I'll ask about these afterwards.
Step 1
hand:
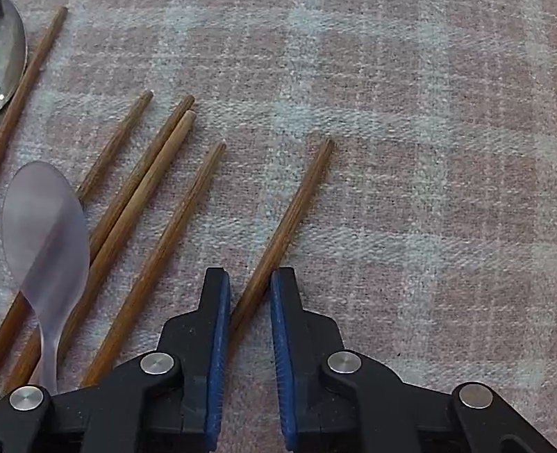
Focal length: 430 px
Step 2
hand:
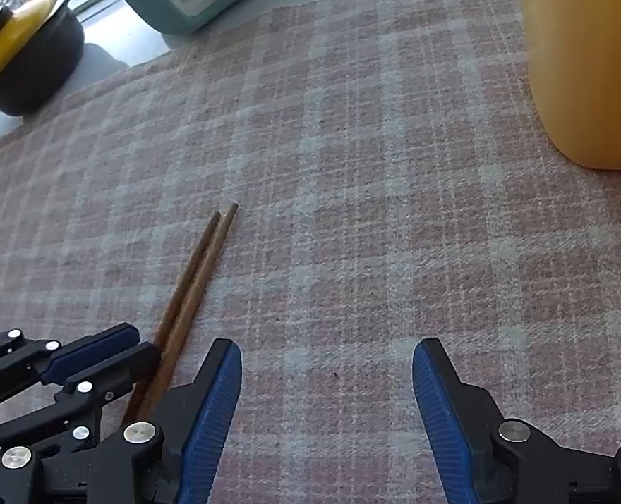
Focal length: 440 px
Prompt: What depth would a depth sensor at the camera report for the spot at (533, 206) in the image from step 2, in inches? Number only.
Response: 7.0

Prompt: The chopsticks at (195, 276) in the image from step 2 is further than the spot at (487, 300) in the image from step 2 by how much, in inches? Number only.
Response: 2.3

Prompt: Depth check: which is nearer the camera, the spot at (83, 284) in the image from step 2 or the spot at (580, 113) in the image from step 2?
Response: spot at (580, 113) in the image from step 2

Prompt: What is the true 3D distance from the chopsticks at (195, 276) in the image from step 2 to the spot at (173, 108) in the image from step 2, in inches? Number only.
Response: 5.8

